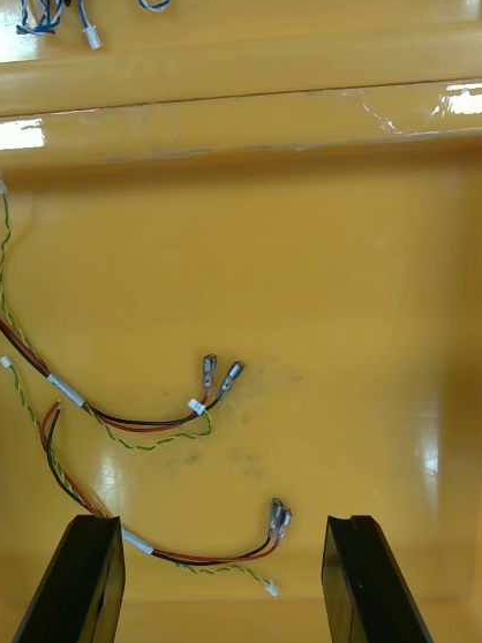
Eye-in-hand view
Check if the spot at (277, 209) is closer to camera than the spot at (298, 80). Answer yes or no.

No

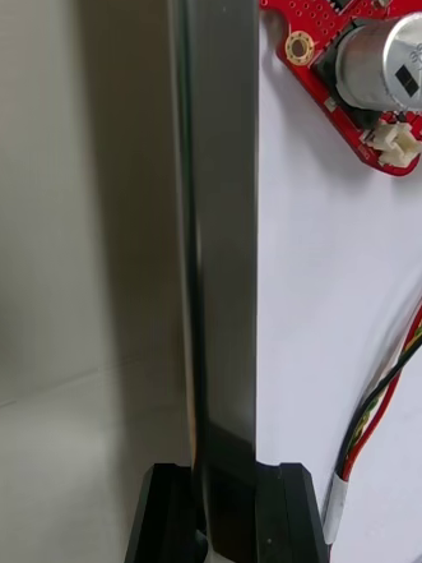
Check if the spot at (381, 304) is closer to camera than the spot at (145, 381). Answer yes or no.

No

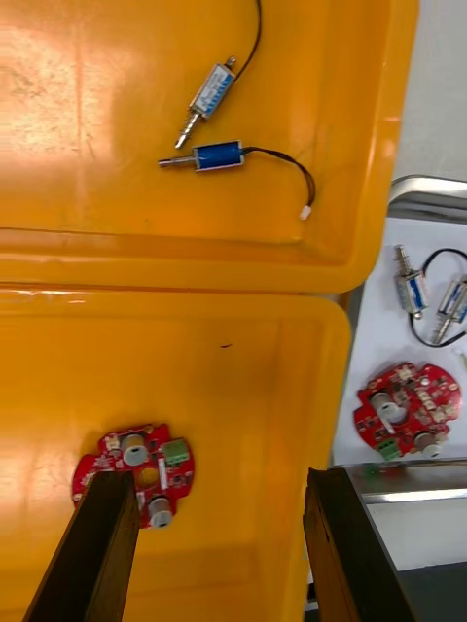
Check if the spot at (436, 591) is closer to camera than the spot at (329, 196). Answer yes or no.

No

